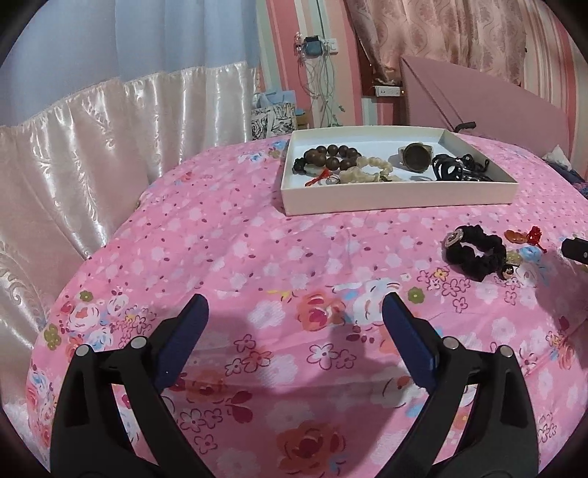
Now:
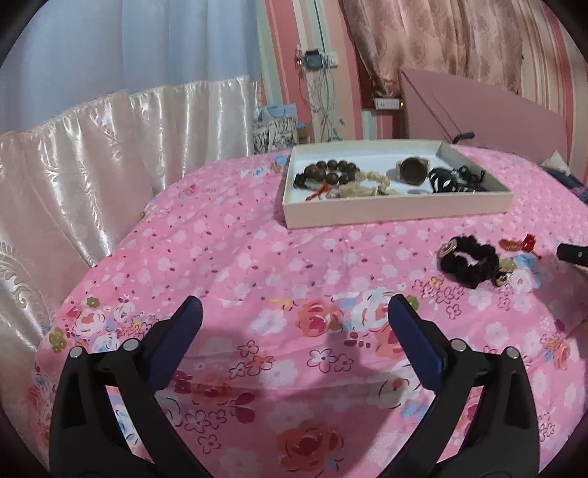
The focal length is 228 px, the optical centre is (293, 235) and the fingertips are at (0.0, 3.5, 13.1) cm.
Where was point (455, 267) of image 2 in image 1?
[462, 258]
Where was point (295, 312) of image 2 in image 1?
[294, 304]
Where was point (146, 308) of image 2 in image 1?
[140, 300]
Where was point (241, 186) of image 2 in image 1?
[238, 172]
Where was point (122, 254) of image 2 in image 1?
[116, 244]
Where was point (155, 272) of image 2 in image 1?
[149, 262]
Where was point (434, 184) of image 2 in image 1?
[438, 171]
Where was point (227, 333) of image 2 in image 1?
[223, 326]
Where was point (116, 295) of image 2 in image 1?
[110, 288]
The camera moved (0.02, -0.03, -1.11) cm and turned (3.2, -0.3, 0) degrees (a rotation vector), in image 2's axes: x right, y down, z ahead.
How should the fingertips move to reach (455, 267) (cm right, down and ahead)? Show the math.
Same point in image 1: (462, 258)
Lens distortion: too large to triangulate
Depth ≈ 16.2 cm
Right of the camera ≈ 14.3 cm
Down from the camera ≈ 2.8 cm
Offset = (right, down, depth) − fingertips = (14.3, 2.8, 16.2) − (0.0, 3.5, 13.1) = (14.3, -0.7, 3.1) cm
Between the fingers? no
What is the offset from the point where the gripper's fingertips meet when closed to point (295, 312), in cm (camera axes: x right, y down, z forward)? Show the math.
Same point in image 1: (294, 304)
Lens distortion: small
Corrected for the turn = (294, 304) rotated by (-3.2, 0.3, 0) degrees = (295, 318)
Shift in y = 318 − 312 = 6 px, too small to triangulate
Depth ≈ 17.0 cm
Right of the camera ≈ 0.1 cm
Down from the camera ≈ 6.0 cm
Offset = (right, down, depth) − fingertips = (0.1, 6.0, 17.0) − (0.0, 3.5, 13.1) = (0.1, 2.5, 3.9) cm
Between the fingers? no
